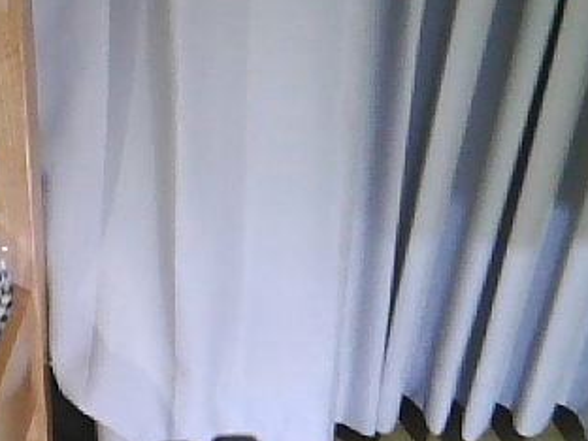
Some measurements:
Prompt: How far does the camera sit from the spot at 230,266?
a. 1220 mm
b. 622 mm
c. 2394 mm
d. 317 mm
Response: a

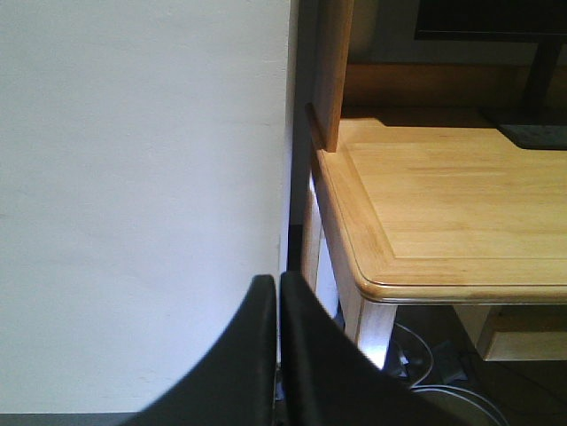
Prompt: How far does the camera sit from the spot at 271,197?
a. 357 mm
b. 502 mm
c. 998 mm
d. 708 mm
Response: d

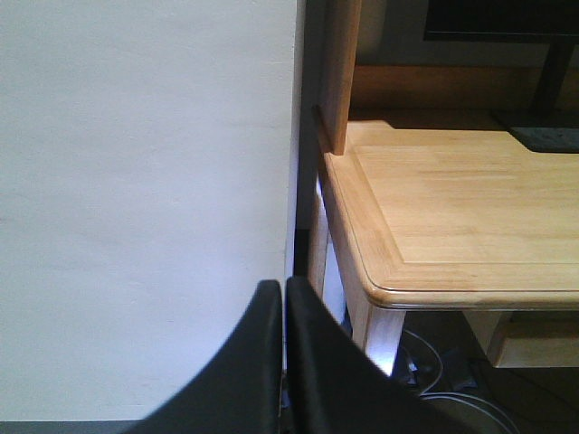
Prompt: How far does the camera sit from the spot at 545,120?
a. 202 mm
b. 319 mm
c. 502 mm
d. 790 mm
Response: d

